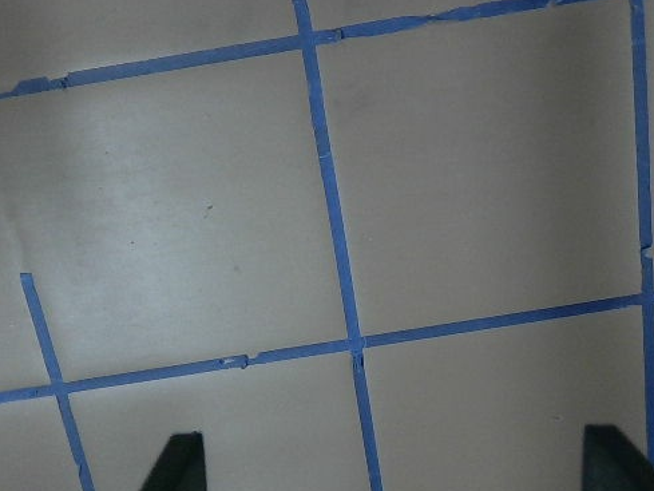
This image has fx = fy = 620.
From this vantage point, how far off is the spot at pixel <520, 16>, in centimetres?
43.5 centimetres

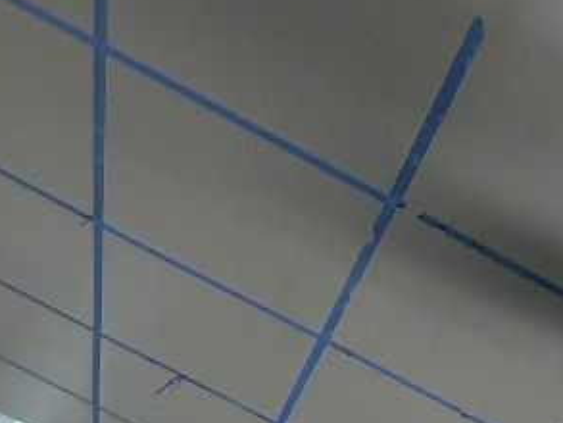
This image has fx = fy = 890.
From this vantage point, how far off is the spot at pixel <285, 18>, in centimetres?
58.2 centimetres

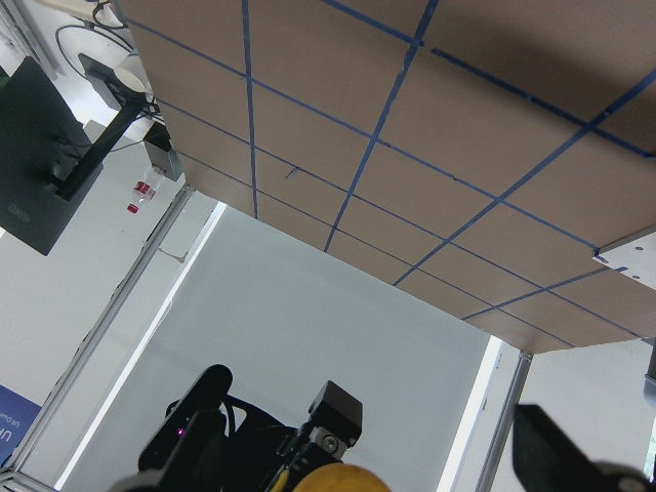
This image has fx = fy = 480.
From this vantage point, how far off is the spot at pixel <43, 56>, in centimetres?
126.9 centimetres

